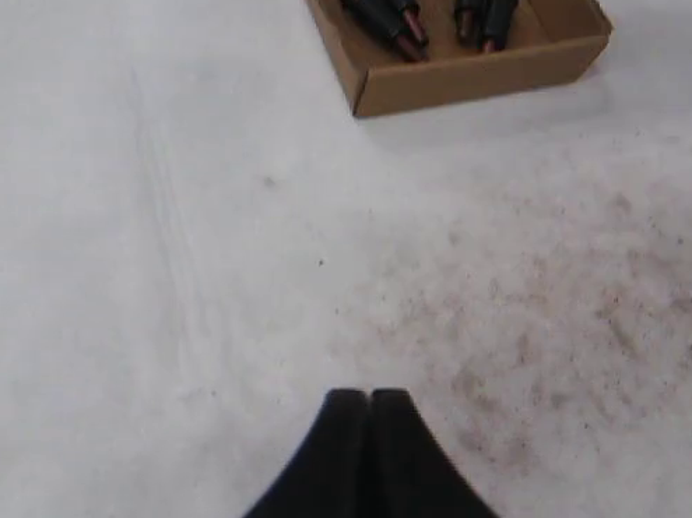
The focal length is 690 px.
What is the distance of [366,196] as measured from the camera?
0.37 metres

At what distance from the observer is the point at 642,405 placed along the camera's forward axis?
13.45 inches

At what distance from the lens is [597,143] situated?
41.3 cm

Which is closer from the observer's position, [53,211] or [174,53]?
[53,211]

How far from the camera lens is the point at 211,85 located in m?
0.39

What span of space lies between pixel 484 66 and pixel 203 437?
0.24 metres

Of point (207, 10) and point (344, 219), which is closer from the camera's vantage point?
point (344, 219)

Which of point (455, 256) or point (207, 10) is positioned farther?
point (207, 10)

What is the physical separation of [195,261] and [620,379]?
8.60 inches

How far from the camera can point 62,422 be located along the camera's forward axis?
0.971 ft

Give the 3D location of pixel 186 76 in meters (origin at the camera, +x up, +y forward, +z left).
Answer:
(0.103, 0.387, 0.089)

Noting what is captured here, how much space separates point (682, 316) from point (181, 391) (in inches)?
10.25

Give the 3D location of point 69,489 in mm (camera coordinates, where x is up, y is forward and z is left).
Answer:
(-93, 286, 112)

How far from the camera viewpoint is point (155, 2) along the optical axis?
0.41m

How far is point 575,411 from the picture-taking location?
1.098 ft

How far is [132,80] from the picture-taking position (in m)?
0.38

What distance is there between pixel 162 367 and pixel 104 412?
0.098 ft
